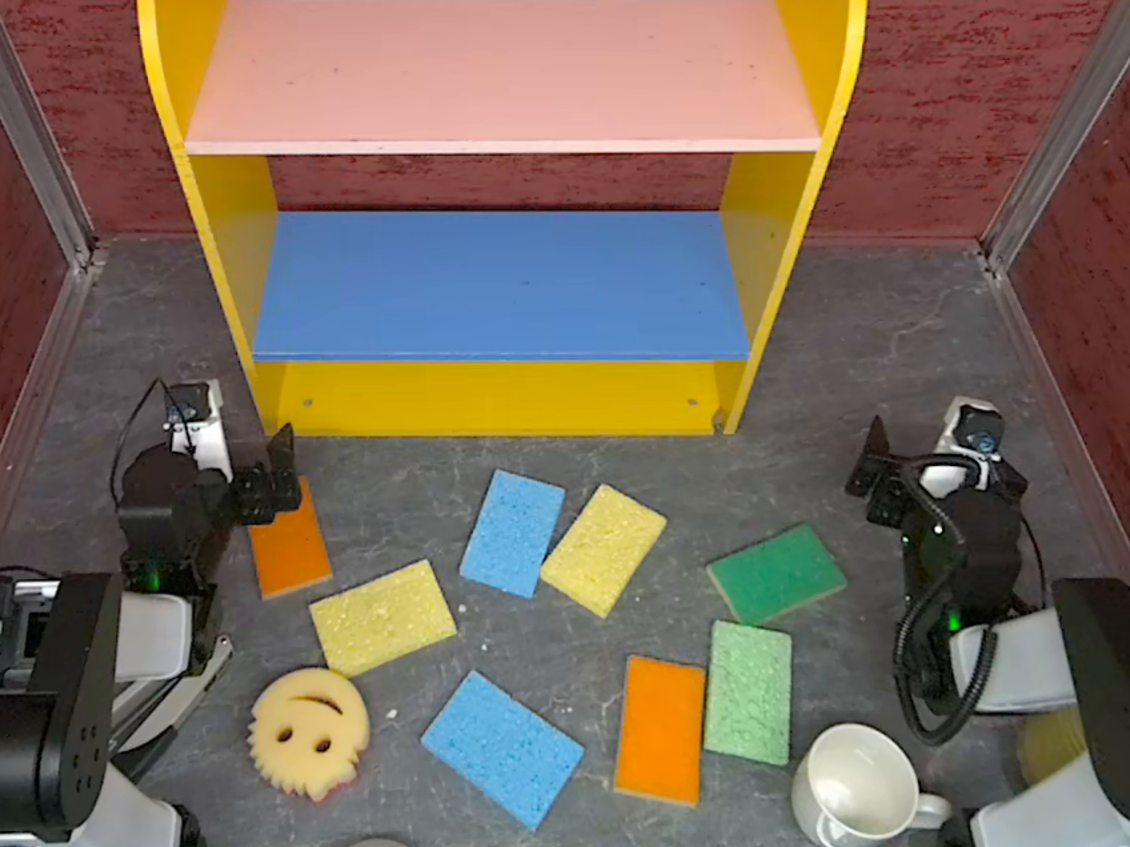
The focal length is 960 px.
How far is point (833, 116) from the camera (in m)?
0.73
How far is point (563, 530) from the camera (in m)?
0.97
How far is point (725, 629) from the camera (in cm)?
89.6
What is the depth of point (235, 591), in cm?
92.8
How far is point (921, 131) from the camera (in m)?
1.14
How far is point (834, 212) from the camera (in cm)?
124.3
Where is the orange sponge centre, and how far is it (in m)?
(661, 717), 0.850 m
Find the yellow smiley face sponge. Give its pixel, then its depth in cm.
(315, 714), 82.7 cm
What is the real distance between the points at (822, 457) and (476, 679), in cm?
44.5
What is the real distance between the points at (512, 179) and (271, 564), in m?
0.54
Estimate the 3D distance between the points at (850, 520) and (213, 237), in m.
0.69
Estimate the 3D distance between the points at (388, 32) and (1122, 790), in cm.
72.8
